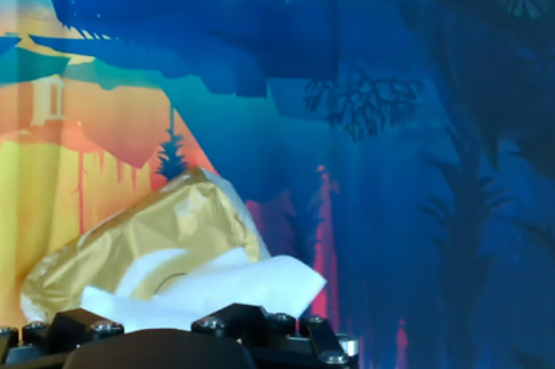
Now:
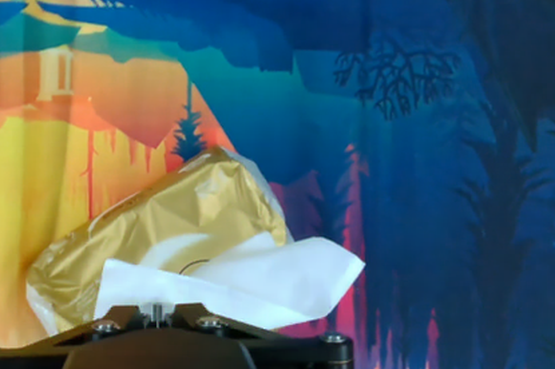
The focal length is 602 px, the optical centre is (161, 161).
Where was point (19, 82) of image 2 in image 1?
[14, 109]
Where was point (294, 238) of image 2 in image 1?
[269, 252]
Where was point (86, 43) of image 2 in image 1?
[75, 72]
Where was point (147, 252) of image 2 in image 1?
[130, 265]
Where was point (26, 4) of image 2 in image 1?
[19, 39]
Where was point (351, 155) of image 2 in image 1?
[322, 175]
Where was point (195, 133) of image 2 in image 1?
[178, 154]
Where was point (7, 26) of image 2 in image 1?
[2, 58]
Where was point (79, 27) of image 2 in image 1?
[69, 58]
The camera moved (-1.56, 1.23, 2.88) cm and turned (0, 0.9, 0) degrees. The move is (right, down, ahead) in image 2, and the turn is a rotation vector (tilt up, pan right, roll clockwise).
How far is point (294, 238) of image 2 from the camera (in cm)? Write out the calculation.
Same point in image 1: (269, 252)
Lens distortion: small
Without the rotation = (269, 252) rotated by (0, -0.9, 0) degrees = (259, 252)
Shift in x = 259 - 294 = -35 px
Pixels from centre = 259 - 161 = 98 px
Depth = (focal length × move right - pixels from centre × move ahead) / shift = (602 × (-1.56) - 98 × 2.88) / (-35) = (-939.12 - 282.24) / (-35) = -1221.36 / (-35) = 34.9 cm
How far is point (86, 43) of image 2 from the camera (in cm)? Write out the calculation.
Same point in image 1: (75, 72)
Lens distortion: small
Without the rotation = (75, 72) rotated by (0, -0.9, 0) degrees = (65, 72)
Shift in y = 72 - 43 = 29 px
Pixels from centre = 72 - 161 = -89 px
Depth = (focal length × move down - pixels from centre × move ahead) / shift = (602 × 1.23 - (-89) × 2.88) / 29 = (740.46 - (-256.32)) / 29 = 996.78 / 29 = 34.4 cm
